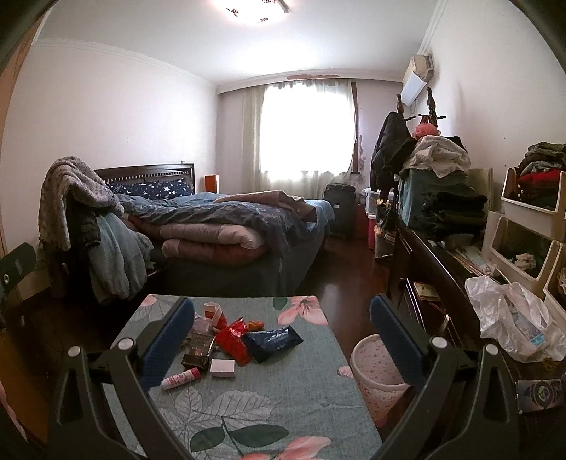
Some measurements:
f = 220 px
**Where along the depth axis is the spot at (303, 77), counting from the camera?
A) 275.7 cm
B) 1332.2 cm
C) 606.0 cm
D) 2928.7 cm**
A)

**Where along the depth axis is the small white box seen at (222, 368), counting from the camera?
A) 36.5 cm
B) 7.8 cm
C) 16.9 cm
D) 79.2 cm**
A)

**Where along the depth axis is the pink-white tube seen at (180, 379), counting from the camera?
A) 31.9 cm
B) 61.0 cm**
A)

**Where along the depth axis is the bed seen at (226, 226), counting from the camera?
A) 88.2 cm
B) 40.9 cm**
A)

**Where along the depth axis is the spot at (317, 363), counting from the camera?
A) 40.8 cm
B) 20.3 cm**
A)

